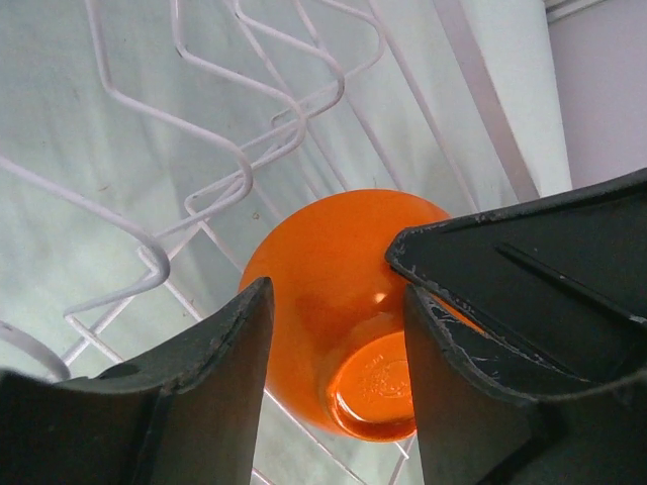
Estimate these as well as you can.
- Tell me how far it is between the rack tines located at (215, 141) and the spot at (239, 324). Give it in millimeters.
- About 128 mm.
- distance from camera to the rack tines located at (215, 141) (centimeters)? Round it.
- The rack tines located at (215, 141) sits about 21 cm away.
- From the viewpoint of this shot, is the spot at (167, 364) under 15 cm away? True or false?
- true
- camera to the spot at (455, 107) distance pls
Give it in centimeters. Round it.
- I'd estimate 39 cm.
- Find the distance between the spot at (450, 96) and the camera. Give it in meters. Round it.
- The camera is 0.38 m from the spot at (450, 96).
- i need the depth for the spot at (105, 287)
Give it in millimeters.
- Close to 173 mm.
